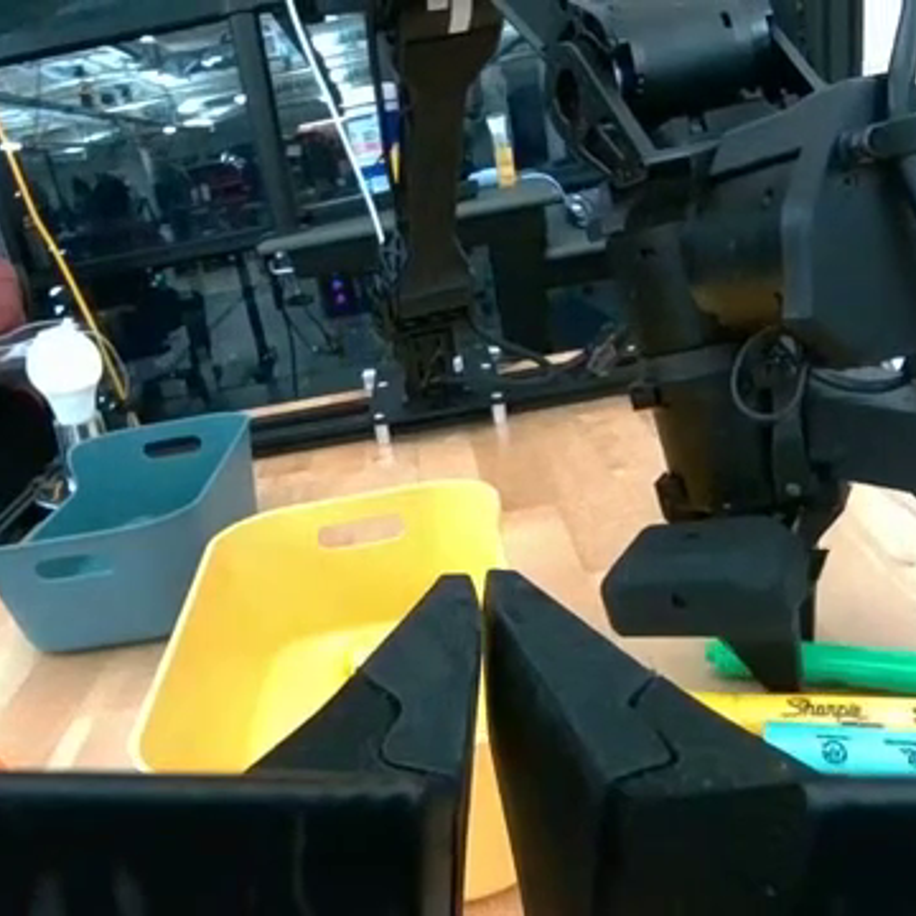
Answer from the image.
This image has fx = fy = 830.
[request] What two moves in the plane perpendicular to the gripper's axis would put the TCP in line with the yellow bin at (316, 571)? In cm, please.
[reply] 5.9 to the left; 14.7 down
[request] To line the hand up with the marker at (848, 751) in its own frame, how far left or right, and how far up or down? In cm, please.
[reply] 15.2 to the right; 14.7 down
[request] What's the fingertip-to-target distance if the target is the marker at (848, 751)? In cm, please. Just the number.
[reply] 26.0
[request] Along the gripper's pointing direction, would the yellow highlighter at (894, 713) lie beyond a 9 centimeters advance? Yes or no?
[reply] Yes
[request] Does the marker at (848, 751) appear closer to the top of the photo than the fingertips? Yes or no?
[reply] No
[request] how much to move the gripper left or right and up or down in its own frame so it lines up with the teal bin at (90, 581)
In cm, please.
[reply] 18.9 to the left; 16.3 down
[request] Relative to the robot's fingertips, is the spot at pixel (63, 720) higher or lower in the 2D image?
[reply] Lower
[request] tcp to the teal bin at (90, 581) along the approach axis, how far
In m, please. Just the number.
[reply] 0.314
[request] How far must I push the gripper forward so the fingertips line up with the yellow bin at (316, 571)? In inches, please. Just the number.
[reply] 11.7
